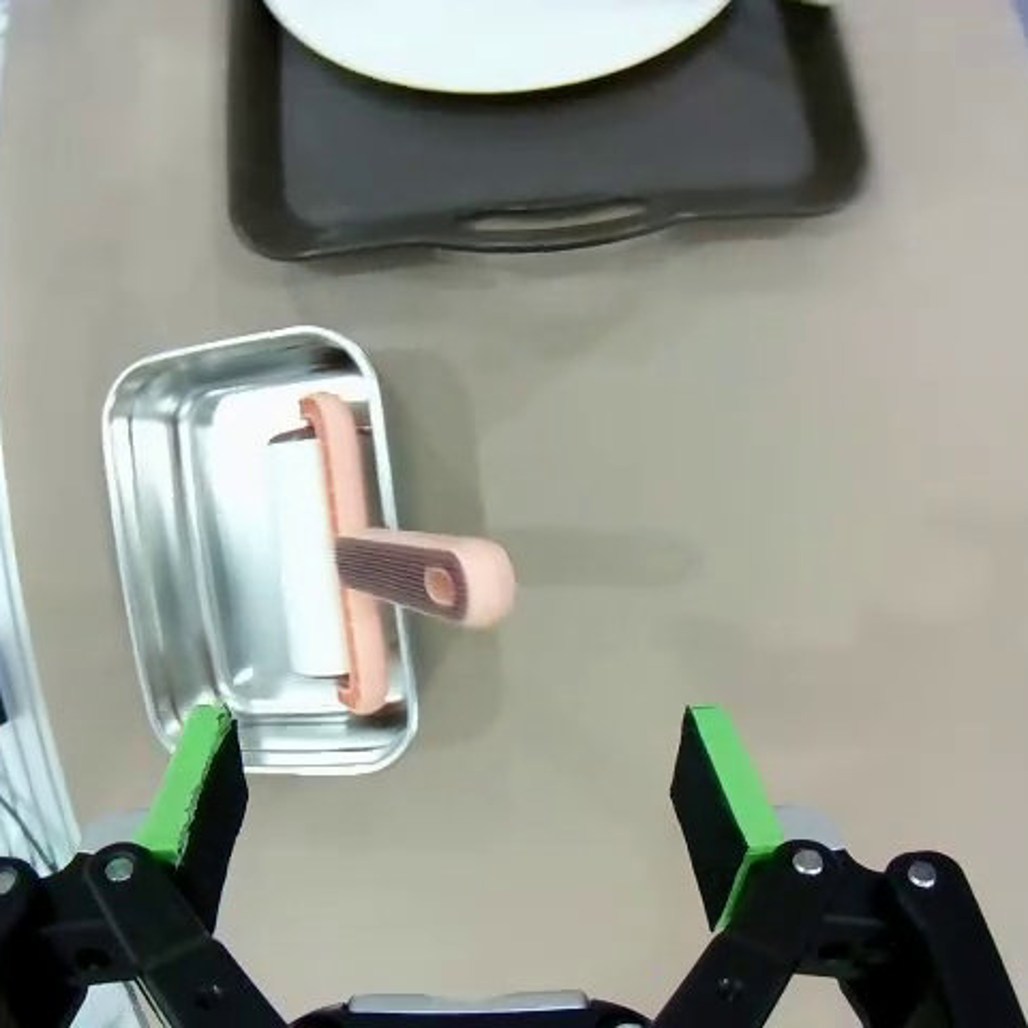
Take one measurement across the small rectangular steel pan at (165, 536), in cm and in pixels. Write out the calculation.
Actual size ~ 18.6 cm
Opposite edges: (233, 339), (284, 771)
Apparent size = sqrt((284 - 233)**2 + (771 - 339)**2) = 435 px
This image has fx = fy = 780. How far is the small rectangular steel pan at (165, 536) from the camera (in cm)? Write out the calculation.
Depth = focal length * actual size / apparent size = 780 * 18.6 / 435 = 33.4 cm
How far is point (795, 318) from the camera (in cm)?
32.0
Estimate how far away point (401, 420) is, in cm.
35.1
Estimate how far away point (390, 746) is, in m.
0.312
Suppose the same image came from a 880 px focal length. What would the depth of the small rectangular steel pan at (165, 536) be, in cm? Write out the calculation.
Depth = focal length * actual size / apparent size = 880 * 18.6 / 435 = 37.6 cm
